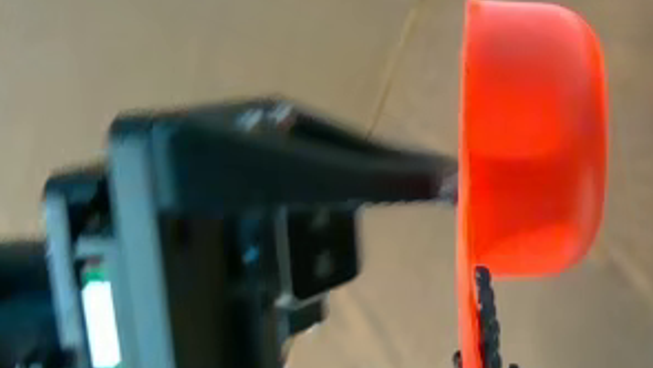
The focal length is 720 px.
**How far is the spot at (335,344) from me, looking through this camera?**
819 mm.

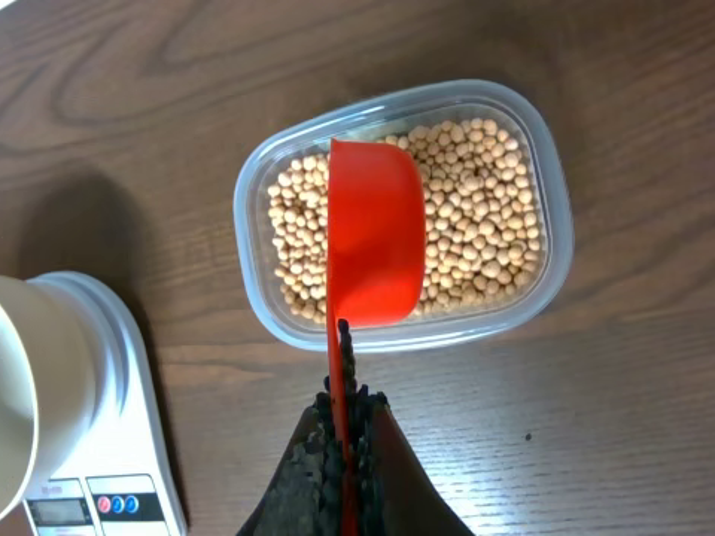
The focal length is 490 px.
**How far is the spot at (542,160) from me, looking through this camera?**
211 mm.

